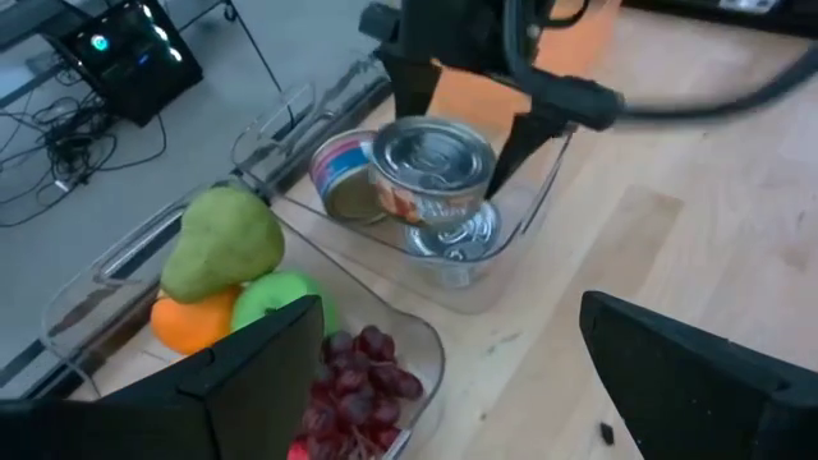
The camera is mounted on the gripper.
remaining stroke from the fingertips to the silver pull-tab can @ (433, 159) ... 0.185 meters
